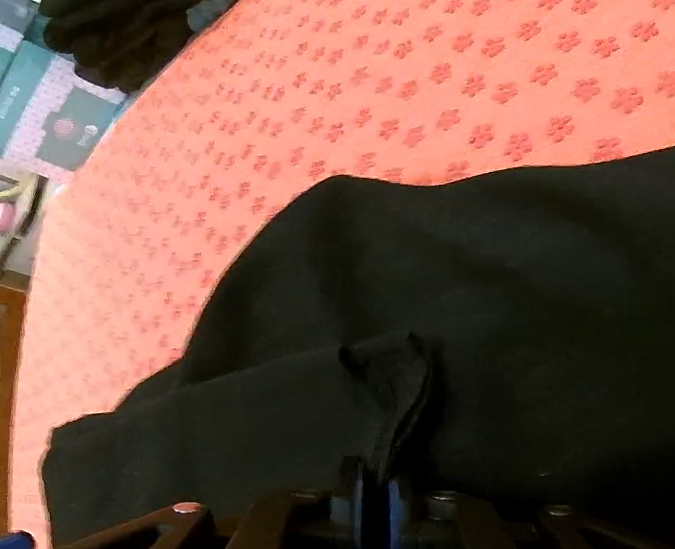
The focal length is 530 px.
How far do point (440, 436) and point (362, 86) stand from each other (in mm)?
195

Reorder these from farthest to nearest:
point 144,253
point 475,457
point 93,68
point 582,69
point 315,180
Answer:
1. point 93,68
2. point 144,253
3. point 315,180
4. point 582,69
5. point 475,457

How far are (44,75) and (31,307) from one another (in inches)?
11.24

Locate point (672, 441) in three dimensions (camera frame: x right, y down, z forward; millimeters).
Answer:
(76, 36, 100)

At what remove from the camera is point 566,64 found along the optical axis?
0.189 meters

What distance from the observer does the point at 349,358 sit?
0.531ft

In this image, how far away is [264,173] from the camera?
305mm

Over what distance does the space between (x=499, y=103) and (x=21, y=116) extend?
0.563 m

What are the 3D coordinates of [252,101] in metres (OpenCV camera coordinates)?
(-0.057, -0.116, 0.345)

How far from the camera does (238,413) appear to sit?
182 millimetres

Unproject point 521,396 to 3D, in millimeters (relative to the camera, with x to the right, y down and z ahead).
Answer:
(46, 30, 126)

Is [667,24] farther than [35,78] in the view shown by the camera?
No

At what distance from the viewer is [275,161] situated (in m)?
0.301

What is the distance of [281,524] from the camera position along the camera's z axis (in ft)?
0.270

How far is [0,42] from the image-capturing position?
46.5 centimetres

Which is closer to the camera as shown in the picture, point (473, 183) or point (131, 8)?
point (473, 183)

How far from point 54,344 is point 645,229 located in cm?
53.3

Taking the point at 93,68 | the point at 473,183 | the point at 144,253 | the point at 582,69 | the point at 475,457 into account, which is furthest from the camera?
the point at 93,68

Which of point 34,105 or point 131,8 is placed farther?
point 34,105

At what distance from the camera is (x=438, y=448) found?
13.6 centimetres

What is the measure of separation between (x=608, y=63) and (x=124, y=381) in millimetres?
350

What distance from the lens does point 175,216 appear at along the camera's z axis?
14.58 inches

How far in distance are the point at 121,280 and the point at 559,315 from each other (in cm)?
36.5
